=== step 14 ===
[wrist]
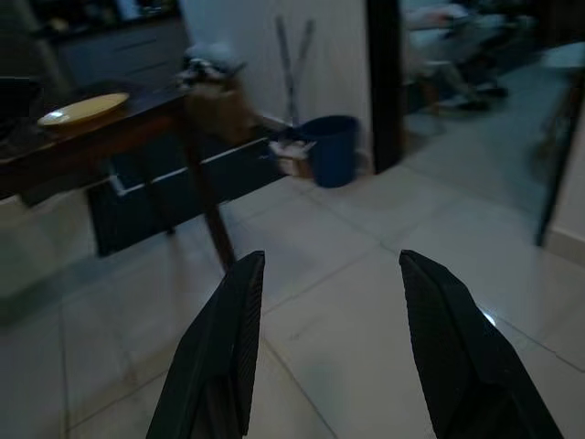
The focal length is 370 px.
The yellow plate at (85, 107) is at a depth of 0.890 meters.
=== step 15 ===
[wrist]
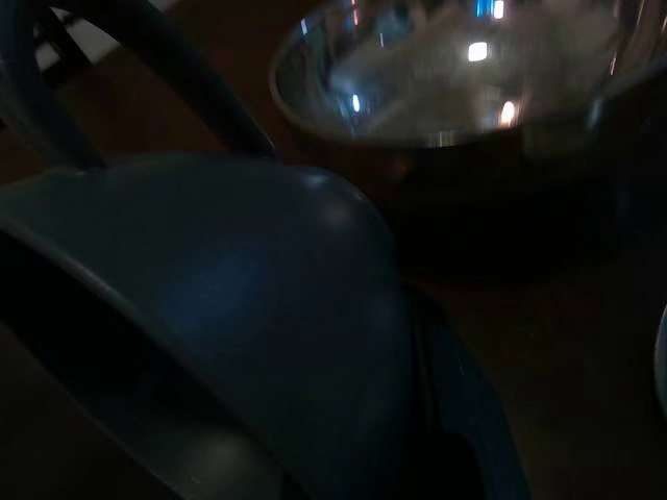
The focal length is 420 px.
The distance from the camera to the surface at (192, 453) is 0.117 meters.
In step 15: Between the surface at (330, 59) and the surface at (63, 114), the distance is 0.179 meters.
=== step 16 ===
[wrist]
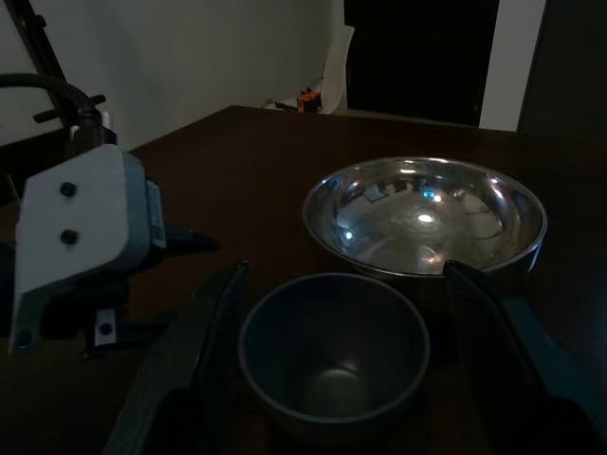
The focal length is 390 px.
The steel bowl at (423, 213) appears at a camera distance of 0.323 meters.
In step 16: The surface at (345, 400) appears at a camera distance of 0.221 meters.
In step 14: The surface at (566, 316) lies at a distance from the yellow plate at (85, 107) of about 1.299 meters.
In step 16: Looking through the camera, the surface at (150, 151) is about 0.595 meters away.
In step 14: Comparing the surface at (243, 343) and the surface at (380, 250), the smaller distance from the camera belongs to the surface at (243, 343).
